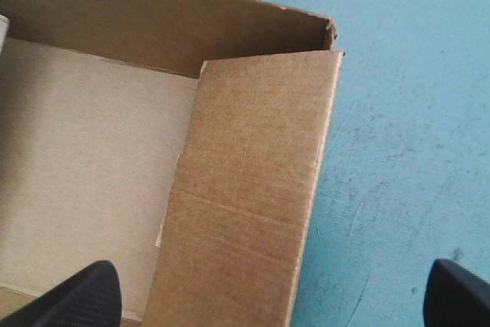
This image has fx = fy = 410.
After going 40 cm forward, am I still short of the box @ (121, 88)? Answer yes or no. No.
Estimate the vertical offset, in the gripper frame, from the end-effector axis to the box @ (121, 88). 2.9 cm up.
